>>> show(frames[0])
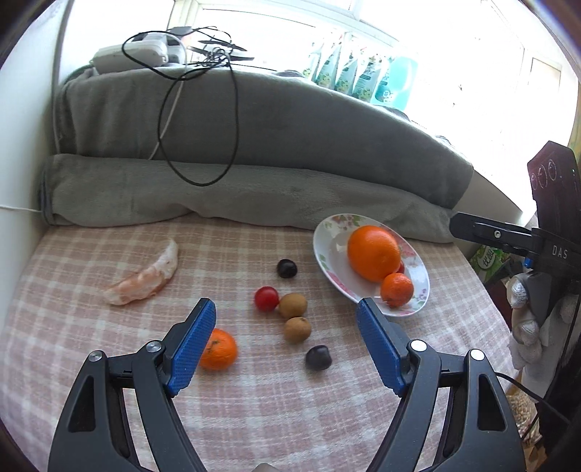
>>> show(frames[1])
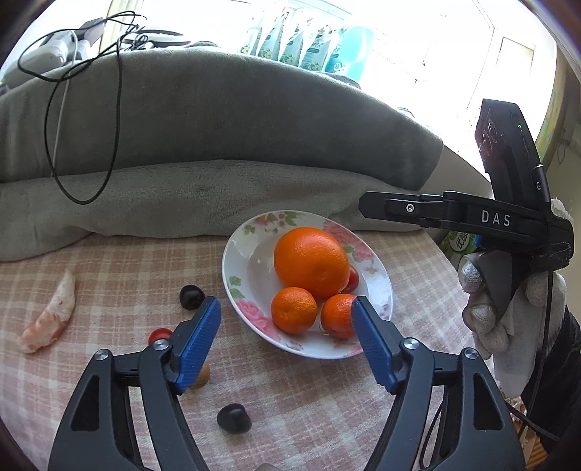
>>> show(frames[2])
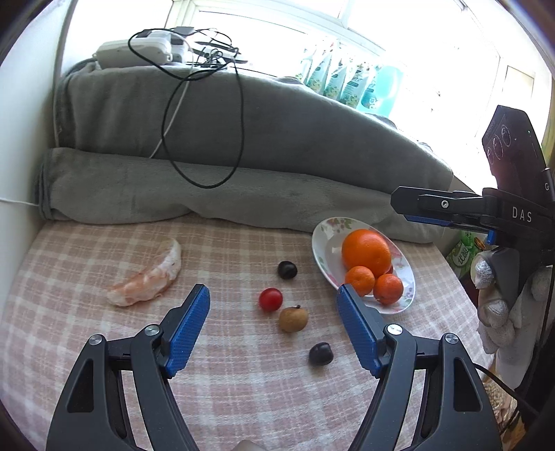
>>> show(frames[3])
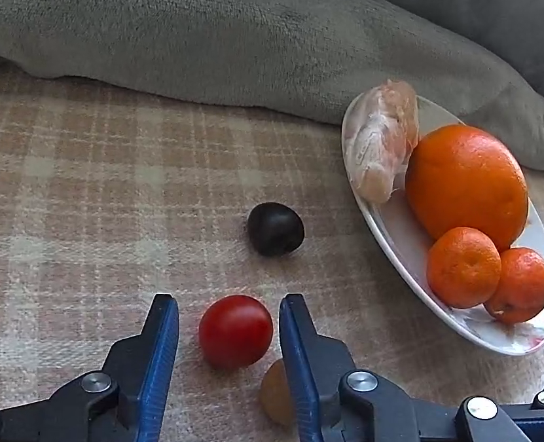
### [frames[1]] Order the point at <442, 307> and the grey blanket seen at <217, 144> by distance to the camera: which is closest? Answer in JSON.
{"estimate": "grey blanket seen at <217, 144>"}

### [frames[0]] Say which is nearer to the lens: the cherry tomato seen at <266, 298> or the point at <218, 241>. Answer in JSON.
{"estimate": "cherry tomato seen at <266, 298>"}

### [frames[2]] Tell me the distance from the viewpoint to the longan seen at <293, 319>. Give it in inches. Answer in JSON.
{"estimate_in": 7.7}

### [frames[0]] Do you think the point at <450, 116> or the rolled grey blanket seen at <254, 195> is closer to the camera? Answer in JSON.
{"estimate": "rolled grey blanket seen at <254, 195>"}

